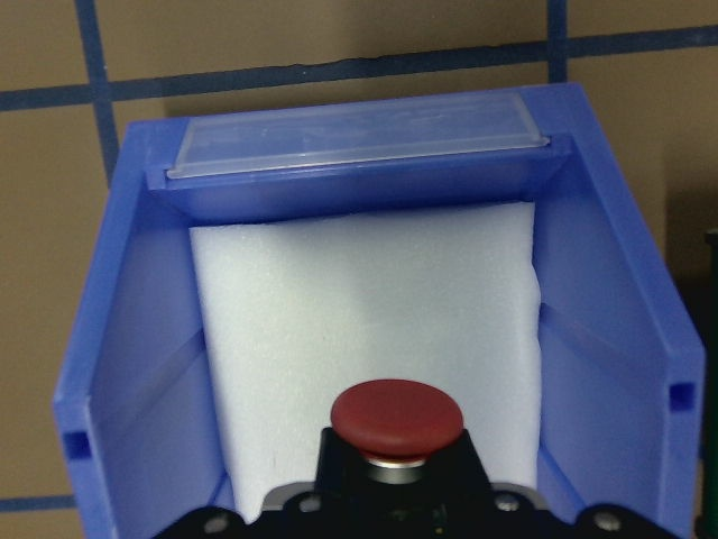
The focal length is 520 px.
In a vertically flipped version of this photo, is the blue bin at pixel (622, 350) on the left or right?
Right
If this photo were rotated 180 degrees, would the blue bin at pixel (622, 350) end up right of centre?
No
